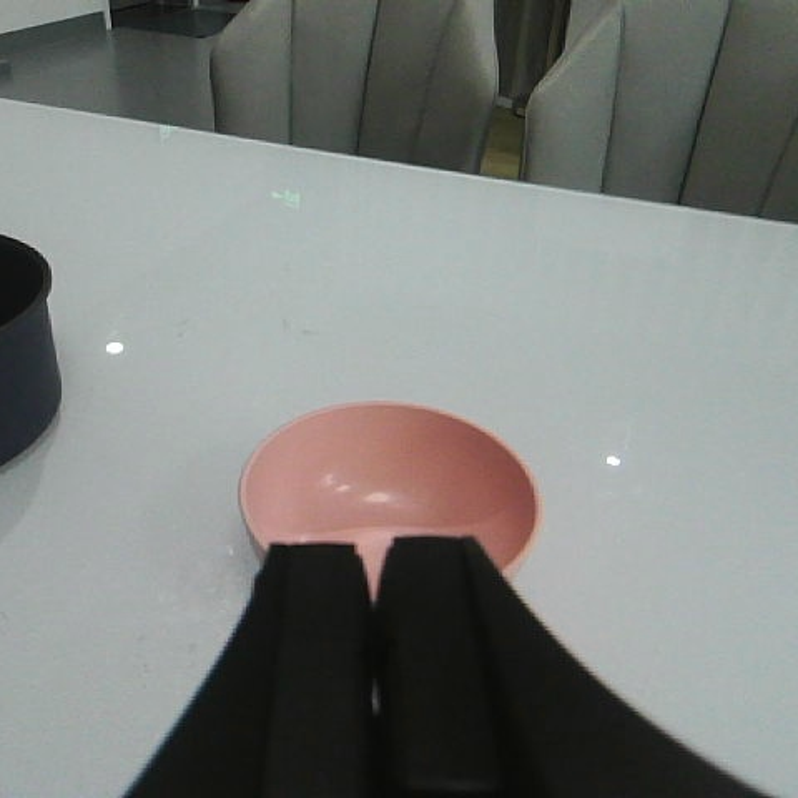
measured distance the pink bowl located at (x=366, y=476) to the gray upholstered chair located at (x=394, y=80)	108cm
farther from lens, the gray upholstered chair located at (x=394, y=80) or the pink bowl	the gray upholstered chair
